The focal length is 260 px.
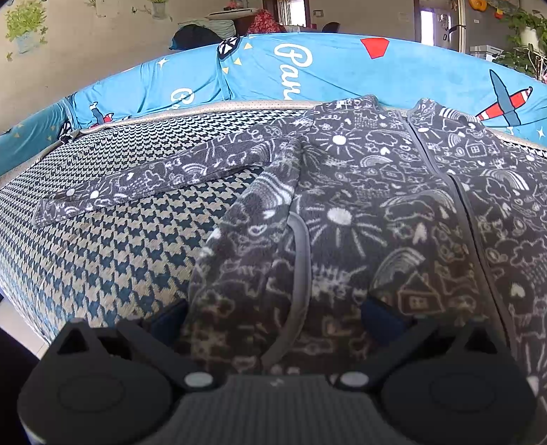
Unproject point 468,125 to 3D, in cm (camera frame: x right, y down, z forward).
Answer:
(31.5, -16.5, 32.1)

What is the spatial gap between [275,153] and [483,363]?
27.8 centimetres

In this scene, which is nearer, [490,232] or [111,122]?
[490,232]

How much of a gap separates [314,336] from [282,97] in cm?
52.1

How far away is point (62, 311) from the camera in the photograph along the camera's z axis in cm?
17.1

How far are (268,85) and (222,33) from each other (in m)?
1.726

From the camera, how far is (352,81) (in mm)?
470

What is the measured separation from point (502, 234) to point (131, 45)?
237.9cm

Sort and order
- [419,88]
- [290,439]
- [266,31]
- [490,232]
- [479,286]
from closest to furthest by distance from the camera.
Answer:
[290,439], [479,286], [490,232], [419,88], [266,31]

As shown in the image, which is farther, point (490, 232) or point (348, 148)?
point (348, 148)

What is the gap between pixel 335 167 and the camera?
27.8cm

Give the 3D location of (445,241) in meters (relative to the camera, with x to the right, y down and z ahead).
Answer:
(0.124, 0.011, 0.160)

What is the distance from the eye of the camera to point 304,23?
11.794 ft

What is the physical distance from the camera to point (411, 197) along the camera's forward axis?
7.58 inches

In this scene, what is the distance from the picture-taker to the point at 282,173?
0.229 metres

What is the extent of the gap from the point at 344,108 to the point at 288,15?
4.755 meters

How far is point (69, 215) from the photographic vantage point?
277 millimetres

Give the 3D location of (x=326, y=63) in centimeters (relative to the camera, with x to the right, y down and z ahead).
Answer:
(10.8, -33.2, 47.2)

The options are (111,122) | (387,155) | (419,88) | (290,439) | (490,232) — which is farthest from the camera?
(111,122)

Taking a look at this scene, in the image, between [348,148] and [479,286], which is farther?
[348,148]

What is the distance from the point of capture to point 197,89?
1.900ft

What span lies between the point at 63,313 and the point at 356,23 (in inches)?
184.59

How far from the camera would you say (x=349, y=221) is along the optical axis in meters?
0.172
